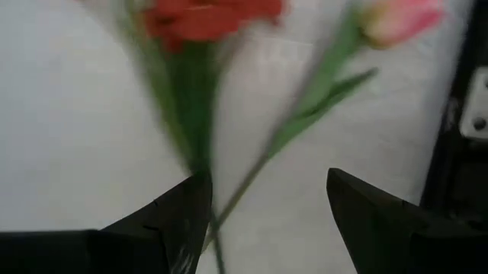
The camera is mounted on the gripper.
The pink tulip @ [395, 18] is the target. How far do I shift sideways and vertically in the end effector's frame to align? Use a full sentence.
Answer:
To line the gripper up with the pink tulip @ [395, 18] in its own frame, it should move 0.084 metres right and 0.073 metres up.
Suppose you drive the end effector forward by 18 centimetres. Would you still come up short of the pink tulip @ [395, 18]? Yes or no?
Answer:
no
